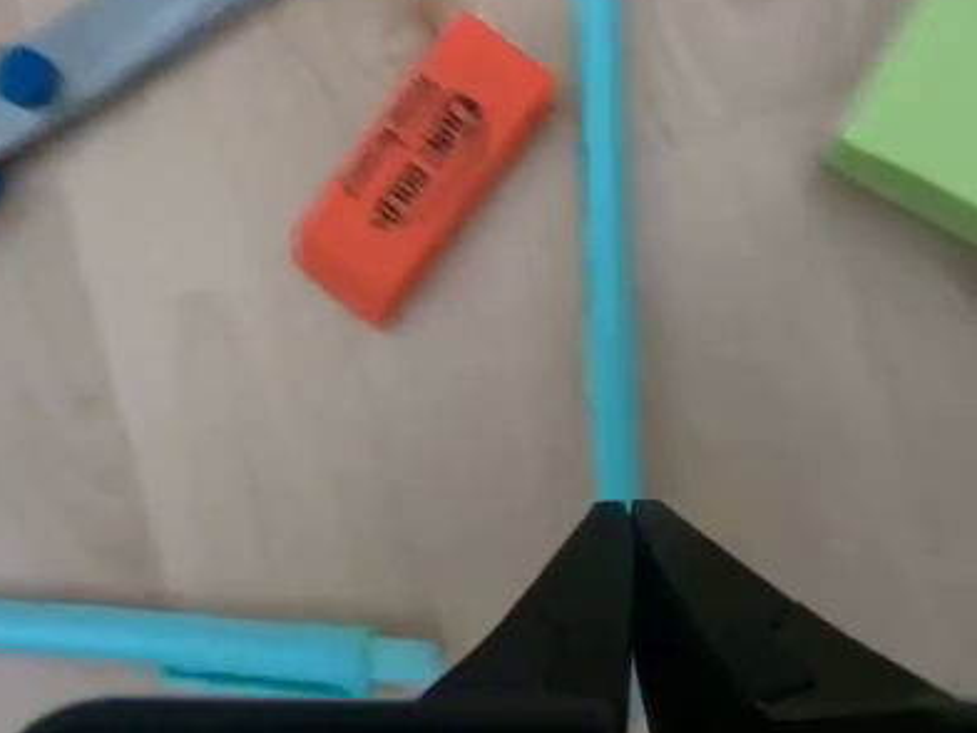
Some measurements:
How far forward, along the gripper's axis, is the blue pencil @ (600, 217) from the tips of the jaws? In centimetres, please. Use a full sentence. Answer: The remaining forward travel before the fingers are even with the blue pencil @ (600, 217) is 2.9 cm.
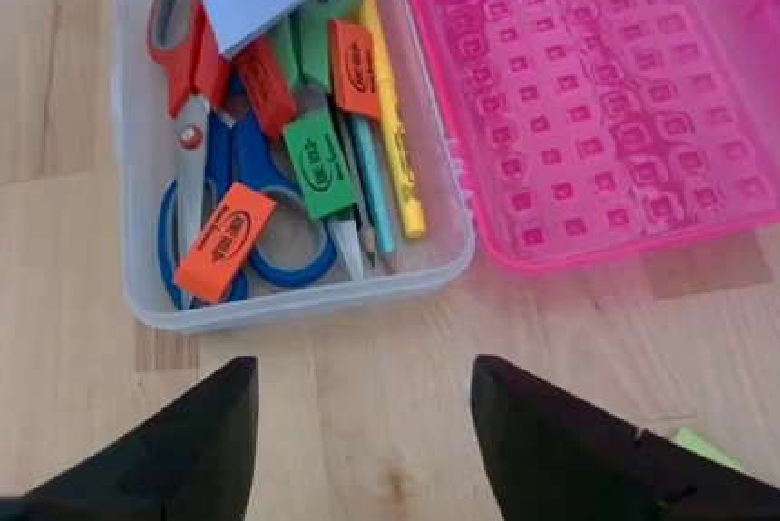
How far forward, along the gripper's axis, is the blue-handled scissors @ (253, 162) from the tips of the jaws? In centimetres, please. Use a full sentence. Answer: The remaining forward travel before the fingers are even with the blue-handled scissors @ (253, 162) is 15.9 cm.
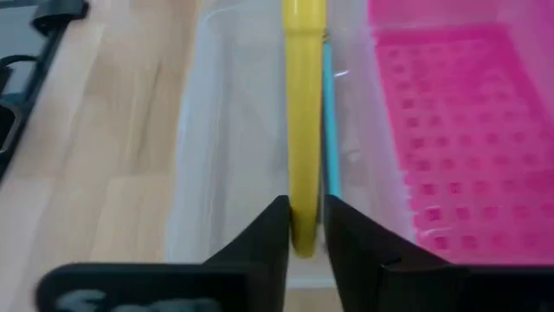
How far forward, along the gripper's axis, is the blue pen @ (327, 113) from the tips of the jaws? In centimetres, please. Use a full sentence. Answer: The remaining forward travel before the fingers are even with the blue pen @ (327, 113) is 10.7 cm.
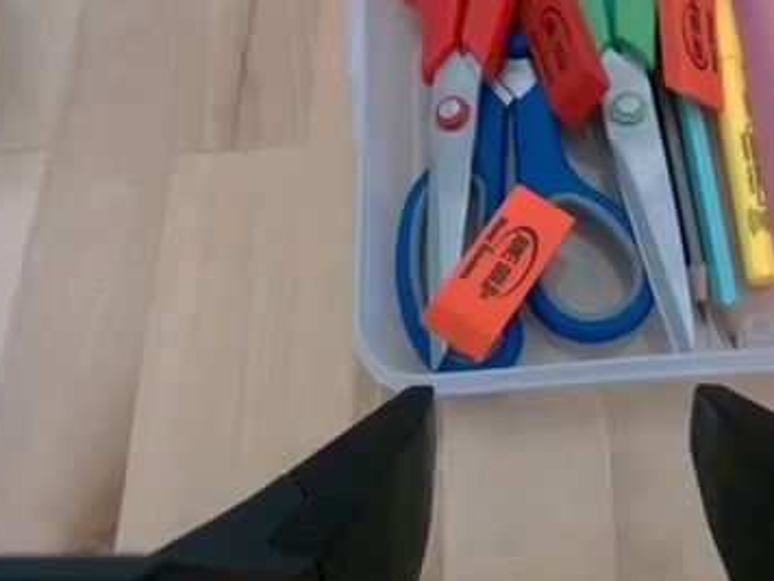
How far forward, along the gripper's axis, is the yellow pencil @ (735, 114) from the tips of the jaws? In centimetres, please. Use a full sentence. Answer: The remaining forward travel before the fingers are even with the yellow pencil @ (735, 114) is 12.9 cm.
